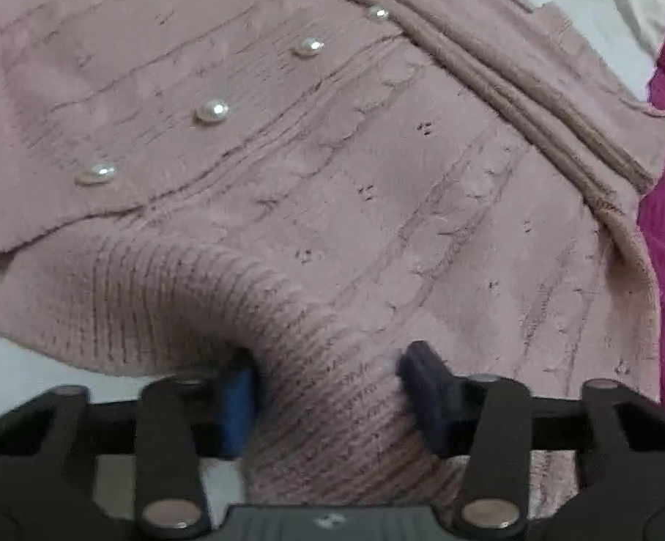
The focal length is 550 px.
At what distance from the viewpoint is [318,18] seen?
270mm

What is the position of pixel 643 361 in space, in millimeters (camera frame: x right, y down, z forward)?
(127, 40, 196)

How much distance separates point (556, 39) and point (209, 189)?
1.161 ft

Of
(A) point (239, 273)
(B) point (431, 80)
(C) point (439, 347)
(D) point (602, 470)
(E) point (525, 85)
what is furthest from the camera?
(E) point (525, 85)

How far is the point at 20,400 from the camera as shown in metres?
0.126

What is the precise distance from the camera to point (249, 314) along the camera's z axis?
0.118 m

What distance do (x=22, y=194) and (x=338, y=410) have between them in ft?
0.408

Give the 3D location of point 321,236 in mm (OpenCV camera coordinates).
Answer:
(-4, -12, 196)

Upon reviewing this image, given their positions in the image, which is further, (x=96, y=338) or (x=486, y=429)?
(x=96, y=338)

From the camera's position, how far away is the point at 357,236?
0.203 meters

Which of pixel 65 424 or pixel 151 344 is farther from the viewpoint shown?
pixel 151 344

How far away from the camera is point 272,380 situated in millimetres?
117

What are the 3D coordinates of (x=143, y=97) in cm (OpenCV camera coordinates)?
(-7.6, -6.8, 20.3)

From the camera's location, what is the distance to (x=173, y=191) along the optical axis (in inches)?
7.24

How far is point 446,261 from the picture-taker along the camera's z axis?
21.1cm

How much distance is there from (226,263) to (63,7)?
0.183 m

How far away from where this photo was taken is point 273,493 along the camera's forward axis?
121 mm

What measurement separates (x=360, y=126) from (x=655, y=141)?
264 millimetres

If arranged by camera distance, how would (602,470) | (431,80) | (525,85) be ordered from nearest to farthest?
(602,470), (431,80), (525,85)

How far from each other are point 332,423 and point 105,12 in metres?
0.216

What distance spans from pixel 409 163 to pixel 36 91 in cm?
16.1

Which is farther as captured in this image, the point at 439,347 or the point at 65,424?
the point at 439,347

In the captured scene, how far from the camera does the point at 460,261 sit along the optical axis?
213 millimetres
